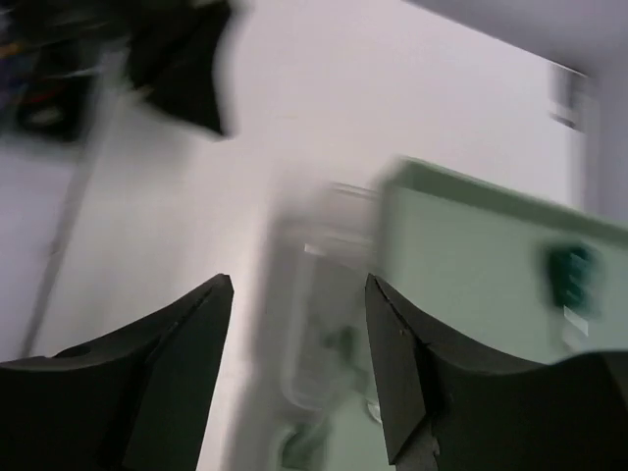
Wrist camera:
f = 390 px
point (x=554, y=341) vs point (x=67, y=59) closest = point (x=554, y=341)
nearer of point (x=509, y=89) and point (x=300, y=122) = point (x=300, y=122)
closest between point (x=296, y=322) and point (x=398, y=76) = point (x=296, y=322)
